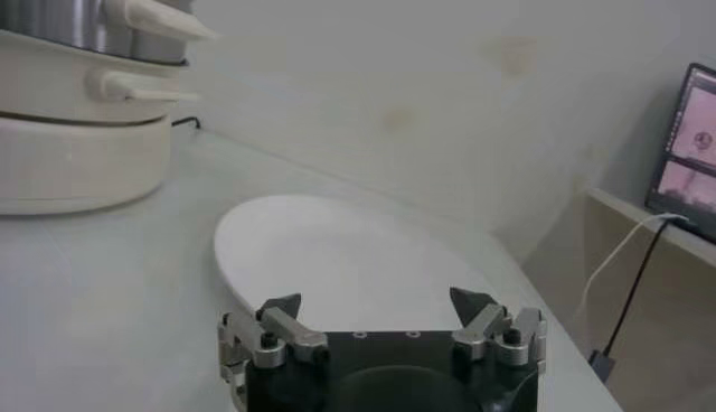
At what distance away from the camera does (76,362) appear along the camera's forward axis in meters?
0.218

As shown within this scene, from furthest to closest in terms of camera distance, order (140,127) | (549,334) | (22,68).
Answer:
(549,334)
(140,127)
(22,68)

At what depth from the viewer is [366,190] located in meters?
0.717

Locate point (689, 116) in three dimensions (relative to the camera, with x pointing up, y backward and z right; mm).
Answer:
(165, -629, 567)

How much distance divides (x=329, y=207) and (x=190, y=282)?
0.759 ft

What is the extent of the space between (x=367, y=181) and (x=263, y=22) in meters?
0.347

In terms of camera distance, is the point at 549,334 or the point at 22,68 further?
the point at 549,334

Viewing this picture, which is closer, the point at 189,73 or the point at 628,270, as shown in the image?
the point at 189,73

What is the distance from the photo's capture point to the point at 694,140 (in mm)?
629

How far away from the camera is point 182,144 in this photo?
0.610m

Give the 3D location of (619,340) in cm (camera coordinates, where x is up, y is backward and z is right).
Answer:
(-28.3, -80.9, 57.3)

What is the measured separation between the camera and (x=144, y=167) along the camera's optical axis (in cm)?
38.7

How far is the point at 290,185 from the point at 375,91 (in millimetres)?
245

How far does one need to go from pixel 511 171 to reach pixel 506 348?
639 millimetres

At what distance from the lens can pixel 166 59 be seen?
34.4 cm

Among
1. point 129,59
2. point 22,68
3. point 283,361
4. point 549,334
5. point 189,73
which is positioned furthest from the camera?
point 189,73

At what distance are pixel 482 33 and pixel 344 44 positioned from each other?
0.814 feet

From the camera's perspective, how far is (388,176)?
0.735 metres

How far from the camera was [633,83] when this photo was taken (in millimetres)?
669

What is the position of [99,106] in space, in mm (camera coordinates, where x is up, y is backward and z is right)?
(90, -309, -222)

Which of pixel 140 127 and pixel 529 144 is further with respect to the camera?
pixel 529 144

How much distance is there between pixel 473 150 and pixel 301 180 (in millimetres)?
337

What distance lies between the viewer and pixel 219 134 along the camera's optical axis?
71.9 centimetres
